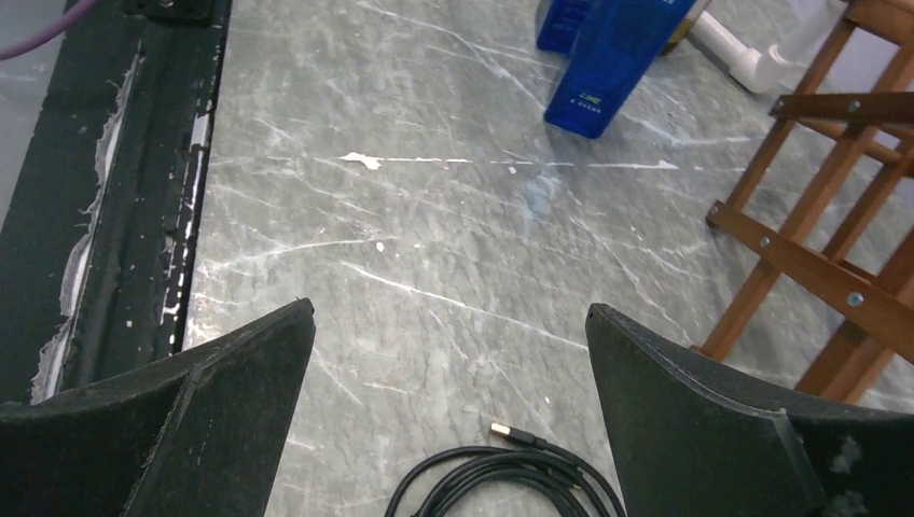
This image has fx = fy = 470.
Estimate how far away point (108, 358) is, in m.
0.30
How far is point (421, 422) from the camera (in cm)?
32.0
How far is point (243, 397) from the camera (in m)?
0.10
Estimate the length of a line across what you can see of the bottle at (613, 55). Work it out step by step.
Real span ~ 6.3 cm
Opposite edges: (579, 32), (641, 75)
Span in the image = sqrt((641 - 579)**2 + (75 - 32)**2) = 75 px
